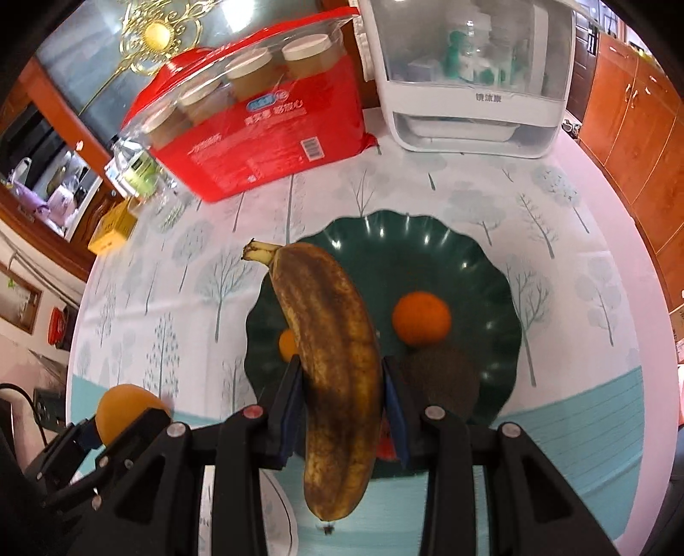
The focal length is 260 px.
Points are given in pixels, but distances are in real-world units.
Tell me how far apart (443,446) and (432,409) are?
0.02 meters

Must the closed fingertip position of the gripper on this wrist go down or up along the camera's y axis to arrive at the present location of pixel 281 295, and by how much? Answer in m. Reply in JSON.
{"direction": "up", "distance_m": 0.036}

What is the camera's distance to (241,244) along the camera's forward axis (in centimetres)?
32.0

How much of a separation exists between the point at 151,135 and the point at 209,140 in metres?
0.09

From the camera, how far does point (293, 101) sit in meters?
0.23

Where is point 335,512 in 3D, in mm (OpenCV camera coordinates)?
(-3, 101, 90)

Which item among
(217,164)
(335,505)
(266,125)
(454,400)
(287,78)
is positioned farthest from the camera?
(217,164)

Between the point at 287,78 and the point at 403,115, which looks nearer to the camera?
the point at 287,78

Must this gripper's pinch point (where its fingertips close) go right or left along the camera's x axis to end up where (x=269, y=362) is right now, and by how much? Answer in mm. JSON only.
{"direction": "left", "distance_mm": 69}

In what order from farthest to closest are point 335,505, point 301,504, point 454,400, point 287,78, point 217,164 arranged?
point 217,164, point 287,78, point 301,504, point 454,400, point 335,505

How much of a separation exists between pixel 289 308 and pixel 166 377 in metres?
0.27

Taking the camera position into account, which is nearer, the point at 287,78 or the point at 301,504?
the point at 301,504

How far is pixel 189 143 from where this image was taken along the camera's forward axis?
0.25 meters

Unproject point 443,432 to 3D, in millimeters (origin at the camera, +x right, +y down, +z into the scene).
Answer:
(31, 42, 68)

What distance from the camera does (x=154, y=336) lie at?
29.8 centimetres

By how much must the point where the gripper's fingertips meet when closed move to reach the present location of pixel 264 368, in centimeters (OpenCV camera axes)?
(-7.3, 3.1, 9.4)

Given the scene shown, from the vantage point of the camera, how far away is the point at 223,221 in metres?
0.35

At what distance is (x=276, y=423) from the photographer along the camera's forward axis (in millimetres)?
74

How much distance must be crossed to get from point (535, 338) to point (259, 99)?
0.38 metres

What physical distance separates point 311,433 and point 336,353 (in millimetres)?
39

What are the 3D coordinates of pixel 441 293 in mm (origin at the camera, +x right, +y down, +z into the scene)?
(88, 0, 222)

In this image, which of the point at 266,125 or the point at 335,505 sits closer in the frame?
the point at 335,505

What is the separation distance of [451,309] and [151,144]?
41.3cm

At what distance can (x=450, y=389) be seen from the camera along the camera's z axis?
0.15 metres

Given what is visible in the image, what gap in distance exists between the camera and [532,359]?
0.19m

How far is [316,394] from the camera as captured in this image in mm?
100

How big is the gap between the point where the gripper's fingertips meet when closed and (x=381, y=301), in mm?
115
